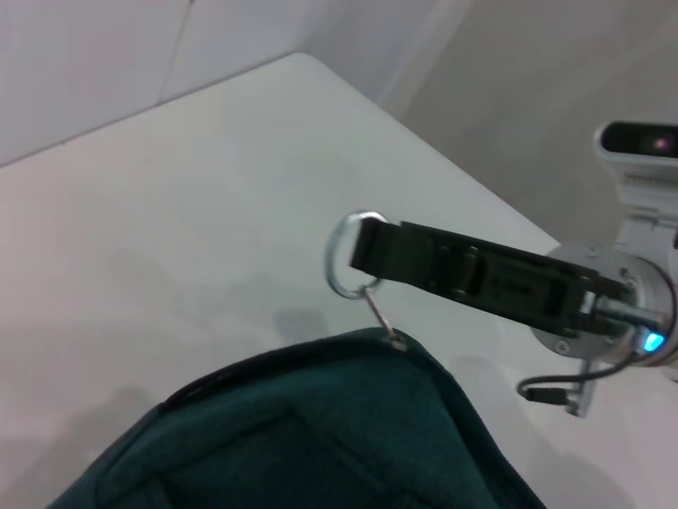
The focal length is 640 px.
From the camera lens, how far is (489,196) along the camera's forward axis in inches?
29.85

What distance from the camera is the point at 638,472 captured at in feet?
1.849

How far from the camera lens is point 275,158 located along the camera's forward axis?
0.613 metres

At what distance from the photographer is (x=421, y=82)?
1.446 m

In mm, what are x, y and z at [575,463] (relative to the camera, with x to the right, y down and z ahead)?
(200, 170, 536)

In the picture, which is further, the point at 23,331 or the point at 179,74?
the point at 179,74

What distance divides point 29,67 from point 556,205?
1245 mm

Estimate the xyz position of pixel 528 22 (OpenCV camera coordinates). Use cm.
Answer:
(38.2, -45.8, 127.3)

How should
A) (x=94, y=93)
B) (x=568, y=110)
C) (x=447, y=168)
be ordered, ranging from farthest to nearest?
(x=568, y=110)
(x=447, y=168)
(x=94, y=93)

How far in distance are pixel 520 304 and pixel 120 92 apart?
383 mm

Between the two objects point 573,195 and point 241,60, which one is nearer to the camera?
point 241,60

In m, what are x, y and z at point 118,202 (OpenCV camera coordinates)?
(-0.161, -0.042, 0.487)

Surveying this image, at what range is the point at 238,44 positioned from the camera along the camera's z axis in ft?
2.047

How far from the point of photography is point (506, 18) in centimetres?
128.8

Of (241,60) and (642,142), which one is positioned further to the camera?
(241,60)

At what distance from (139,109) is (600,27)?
0.982 m

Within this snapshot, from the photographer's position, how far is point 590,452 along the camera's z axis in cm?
55.2

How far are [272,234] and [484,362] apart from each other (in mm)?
216

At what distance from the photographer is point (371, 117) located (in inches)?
29.48

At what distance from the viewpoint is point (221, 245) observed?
512mm

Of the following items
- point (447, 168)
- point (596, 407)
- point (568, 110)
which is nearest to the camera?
point (596, 407)

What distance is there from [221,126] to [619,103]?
3.125 ft

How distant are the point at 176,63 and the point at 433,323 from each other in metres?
0.316
